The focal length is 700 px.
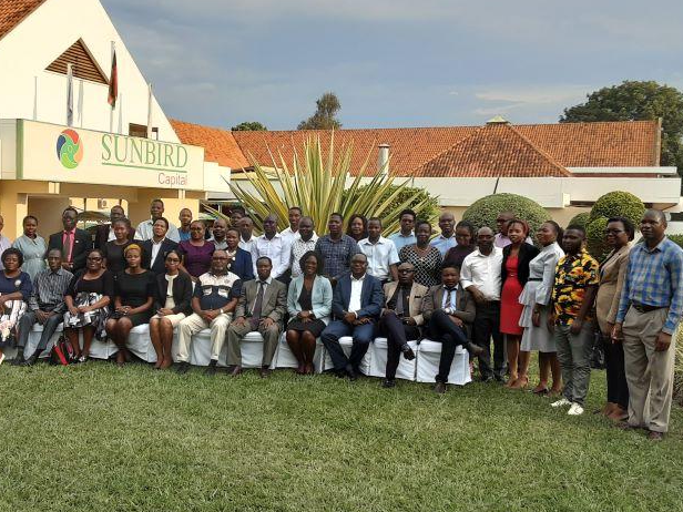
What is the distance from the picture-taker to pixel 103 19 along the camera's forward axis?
59.7 ft

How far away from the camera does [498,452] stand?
5.50 metres

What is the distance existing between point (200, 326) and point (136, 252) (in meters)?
1.12

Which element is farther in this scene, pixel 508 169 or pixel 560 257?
pixel 508 169

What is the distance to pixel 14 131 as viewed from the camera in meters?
13.8

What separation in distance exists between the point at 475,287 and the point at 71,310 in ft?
14.7

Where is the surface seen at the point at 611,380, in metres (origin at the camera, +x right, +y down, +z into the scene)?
(2.51, 1.17, 6.74)

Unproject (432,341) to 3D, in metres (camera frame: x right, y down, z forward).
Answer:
(0.97, 0.92, 7.58)

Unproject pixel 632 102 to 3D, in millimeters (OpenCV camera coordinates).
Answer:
(22262, -11761, 56126)

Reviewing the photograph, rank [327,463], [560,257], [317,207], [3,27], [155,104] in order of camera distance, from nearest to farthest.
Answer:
[327,463], [560,257], [317,207], [3,27], [155,104]

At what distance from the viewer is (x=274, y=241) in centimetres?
903

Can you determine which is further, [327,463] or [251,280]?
[251,280]

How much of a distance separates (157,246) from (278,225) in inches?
152

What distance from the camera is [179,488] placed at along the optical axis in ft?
15.0

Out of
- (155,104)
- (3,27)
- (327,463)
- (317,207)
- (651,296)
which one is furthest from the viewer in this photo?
(155,104)

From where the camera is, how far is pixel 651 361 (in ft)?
20.0

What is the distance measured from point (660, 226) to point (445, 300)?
93.1 inches

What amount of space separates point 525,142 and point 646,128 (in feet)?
29.6

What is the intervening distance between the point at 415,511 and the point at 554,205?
74.1 feet

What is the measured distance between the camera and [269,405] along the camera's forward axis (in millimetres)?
6489

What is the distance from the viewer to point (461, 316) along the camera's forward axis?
24.8ft

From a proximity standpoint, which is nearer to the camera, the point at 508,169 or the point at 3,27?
the point at 3,27

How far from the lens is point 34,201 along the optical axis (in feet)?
56.6
